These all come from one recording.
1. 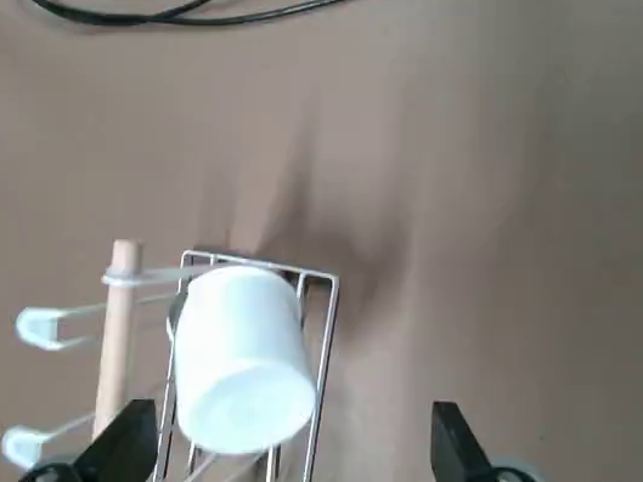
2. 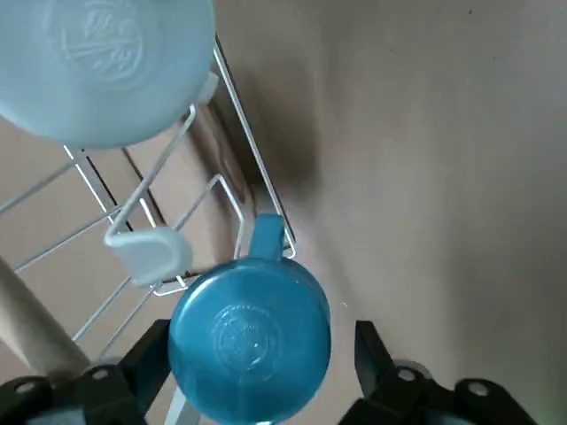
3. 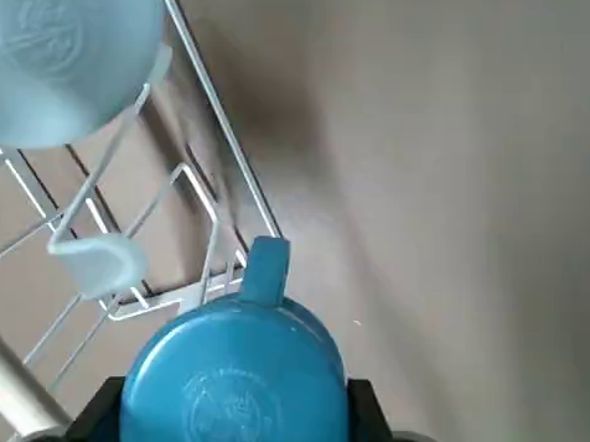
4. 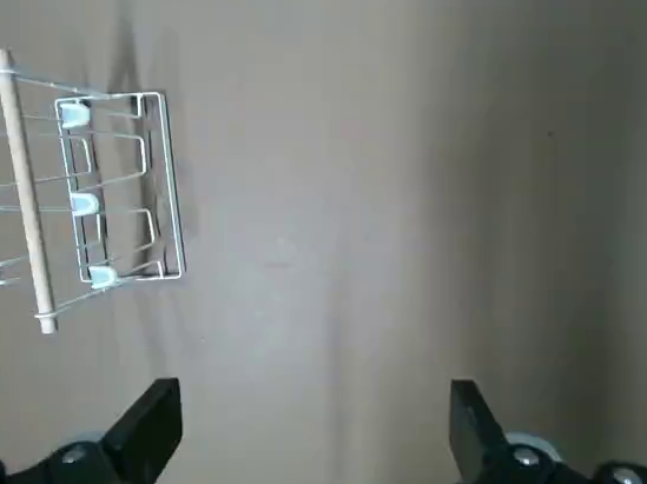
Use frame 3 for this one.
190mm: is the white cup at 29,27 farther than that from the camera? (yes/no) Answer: No
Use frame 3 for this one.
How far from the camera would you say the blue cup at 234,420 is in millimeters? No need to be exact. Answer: I'd say 120mm.
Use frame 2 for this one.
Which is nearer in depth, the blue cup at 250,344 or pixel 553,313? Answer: The blue cup at 250,344, it seems.
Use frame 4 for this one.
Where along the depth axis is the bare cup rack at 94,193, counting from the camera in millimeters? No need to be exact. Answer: 590mm, roughly.
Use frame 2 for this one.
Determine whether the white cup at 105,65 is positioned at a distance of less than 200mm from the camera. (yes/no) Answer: Yes
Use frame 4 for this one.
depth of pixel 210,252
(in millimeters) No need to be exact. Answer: Around 590mm.
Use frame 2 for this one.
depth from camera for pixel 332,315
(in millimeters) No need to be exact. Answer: Depth: 327mm.
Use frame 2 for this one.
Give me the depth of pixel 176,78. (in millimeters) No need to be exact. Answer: Roughly 101mm.
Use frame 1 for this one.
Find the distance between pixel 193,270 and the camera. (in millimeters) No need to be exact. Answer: About 276mm.
